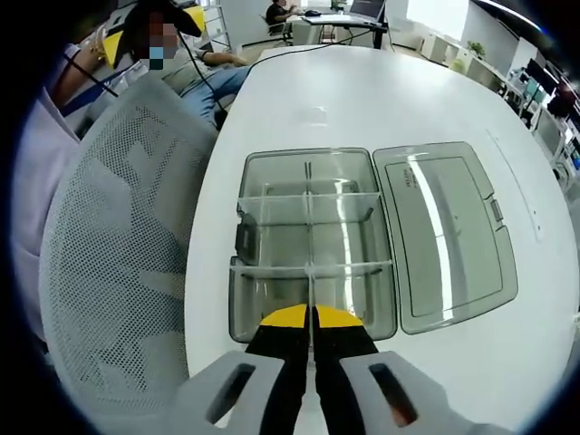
Does the gap between the lens and the point at (439, 193) exceed 9cm?
Answer: yes
Does the gap between the lens and the point at (290, 289) exceed 10cm?
Answer: yes
Does the gap between the lens and the point at (278, 262) exceed 33cm?
Answer: no
